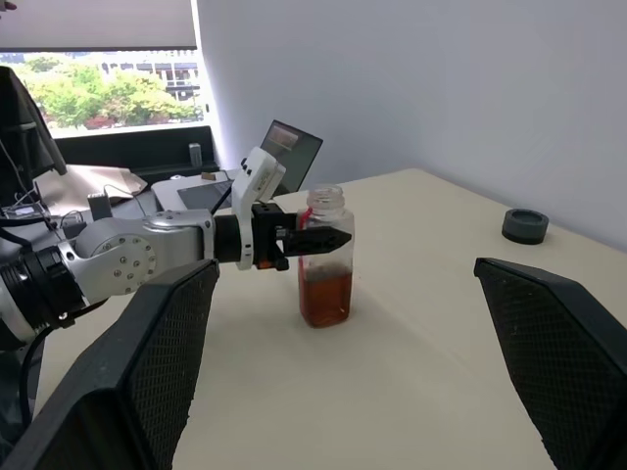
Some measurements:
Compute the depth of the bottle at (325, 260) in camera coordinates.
I'd say 39.3 cm.

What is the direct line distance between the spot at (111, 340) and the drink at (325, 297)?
About 36.2 cm.

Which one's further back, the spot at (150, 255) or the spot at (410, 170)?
The spot at (410, 170), it's more distant.

